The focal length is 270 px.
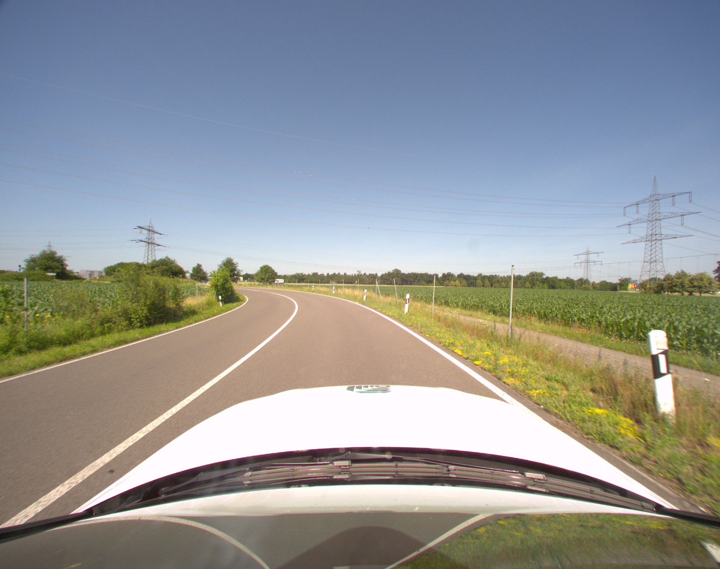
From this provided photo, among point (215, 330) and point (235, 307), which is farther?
point (235, 307)

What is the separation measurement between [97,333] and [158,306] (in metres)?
2.68

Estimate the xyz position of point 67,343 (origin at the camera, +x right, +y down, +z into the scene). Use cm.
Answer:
(-859, 174, 777)

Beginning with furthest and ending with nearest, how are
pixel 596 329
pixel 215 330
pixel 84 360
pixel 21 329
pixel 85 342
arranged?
pixel 596 329 → pixel 215 330 → pixel 85 342 → pixel 21 329 → pixel 84 360

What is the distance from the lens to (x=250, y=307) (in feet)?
65.4

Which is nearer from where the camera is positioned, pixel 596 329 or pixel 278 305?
pixel 596 329

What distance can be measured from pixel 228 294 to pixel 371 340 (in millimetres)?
19499

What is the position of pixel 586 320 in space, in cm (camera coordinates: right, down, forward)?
(944, 159, 1148)

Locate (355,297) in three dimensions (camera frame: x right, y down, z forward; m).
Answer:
(-0.84, 1.29, 24.43)

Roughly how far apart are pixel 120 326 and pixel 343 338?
28.3 feet

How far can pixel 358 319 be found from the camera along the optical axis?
11363 millimetres

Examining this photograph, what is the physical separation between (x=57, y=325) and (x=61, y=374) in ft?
15.5

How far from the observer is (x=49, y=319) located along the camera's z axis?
1063 cm

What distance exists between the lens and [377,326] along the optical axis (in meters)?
9.34

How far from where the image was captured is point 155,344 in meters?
7.99

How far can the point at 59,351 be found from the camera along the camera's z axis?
22.8ft

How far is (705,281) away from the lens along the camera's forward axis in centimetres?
6935

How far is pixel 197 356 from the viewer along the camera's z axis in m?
6.32

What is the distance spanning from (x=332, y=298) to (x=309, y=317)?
13.6m

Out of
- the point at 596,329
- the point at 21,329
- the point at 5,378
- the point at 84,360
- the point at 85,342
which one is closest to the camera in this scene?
the point at 5,378

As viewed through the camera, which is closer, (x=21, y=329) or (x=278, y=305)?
(x=21, y=329)

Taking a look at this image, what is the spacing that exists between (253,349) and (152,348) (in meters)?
3.23

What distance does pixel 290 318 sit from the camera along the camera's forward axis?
12677mm
